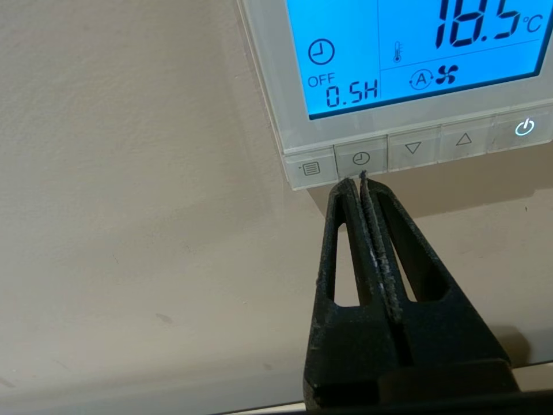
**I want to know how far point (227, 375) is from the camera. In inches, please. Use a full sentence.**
Point (227, 375) appears at a camera distance of 10.9 inches.

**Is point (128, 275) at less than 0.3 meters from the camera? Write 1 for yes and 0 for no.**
1

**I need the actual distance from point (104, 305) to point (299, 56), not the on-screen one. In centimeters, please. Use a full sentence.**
The 3D distance between point (104, 305) and point (299, 56) comes to 19.1 centimeters.

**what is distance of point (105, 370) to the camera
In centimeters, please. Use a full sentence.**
The estimated depth of point (105, 370) from the camera is 27.2 centimeters.

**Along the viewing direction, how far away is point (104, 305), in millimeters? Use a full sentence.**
The depth of point (104, 305) is 220 millimeters.

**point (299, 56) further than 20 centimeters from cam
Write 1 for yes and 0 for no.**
0

